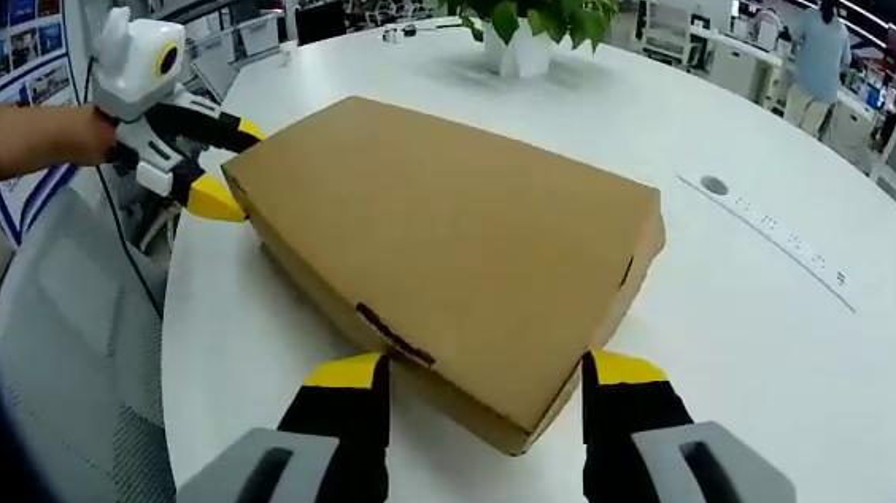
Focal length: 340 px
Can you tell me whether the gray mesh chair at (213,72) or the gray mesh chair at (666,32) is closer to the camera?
the gray mesh chair at (213,72)
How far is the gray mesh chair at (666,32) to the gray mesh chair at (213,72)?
around 132.5 inches
